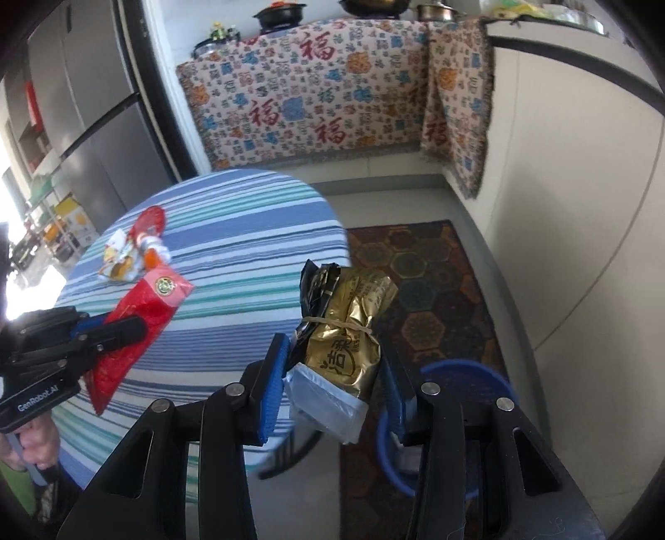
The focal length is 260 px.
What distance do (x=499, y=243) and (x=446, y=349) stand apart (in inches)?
14.03

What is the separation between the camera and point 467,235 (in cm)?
91.8

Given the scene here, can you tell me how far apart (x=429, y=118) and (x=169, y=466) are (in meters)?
1.05

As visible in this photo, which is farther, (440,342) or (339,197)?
(339,197)

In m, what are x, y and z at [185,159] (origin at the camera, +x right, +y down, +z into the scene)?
(-0.620, -0.498, 0.902)

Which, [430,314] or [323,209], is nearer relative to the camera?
[323,209]

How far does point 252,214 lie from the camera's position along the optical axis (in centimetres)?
38.6

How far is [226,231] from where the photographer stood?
0.36 m

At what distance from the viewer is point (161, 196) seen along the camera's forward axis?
518mm

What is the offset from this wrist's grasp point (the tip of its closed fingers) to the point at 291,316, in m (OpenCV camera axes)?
(-0.040, 0.005, 0.124)

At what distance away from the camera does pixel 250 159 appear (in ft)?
3.23

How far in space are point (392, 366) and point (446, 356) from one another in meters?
0.66

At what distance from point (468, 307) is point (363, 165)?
2.371ft

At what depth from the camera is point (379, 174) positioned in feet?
3.55

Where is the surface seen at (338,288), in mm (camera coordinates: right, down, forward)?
(3, 5, 110)

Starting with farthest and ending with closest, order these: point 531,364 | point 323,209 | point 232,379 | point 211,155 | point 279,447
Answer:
point 211,155
point 531,364
point 323,209
point 232,379
point 279,447

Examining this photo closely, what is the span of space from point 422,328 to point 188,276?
62.3 cm

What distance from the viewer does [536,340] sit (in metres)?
0.48

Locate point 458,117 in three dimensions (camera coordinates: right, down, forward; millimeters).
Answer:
(416, -512, 643)

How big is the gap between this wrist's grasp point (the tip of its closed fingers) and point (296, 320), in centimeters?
12.5

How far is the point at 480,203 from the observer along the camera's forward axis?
74.4 centimetres

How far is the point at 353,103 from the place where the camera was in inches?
31.81

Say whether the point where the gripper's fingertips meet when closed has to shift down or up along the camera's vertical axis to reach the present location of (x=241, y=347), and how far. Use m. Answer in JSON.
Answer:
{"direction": "down", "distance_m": 0.034}

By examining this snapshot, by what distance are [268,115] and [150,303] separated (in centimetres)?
96.7

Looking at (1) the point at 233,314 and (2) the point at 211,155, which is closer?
(1) the point at 233,314

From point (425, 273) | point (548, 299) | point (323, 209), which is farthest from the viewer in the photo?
point (425, 273)

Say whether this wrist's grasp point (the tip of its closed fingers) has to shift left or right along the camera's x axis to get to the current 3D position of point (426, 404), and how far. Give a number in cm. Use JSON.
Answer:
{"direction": "right", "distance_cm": 2.8}
